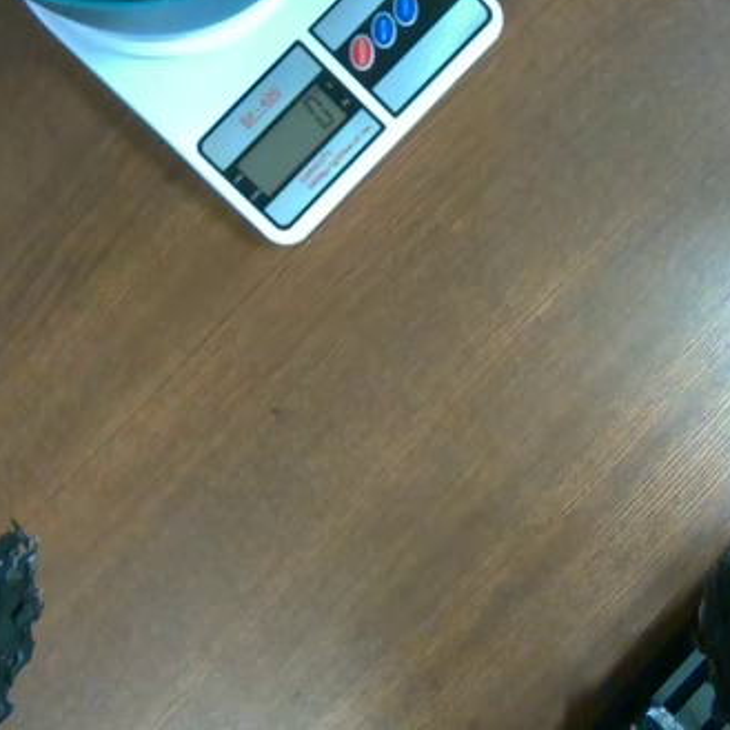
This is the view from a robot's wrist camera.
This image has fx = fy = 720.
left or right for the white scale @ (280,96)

Left.

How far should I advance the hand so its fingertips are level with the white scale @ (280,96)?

Roughly 26.8 centimeters.

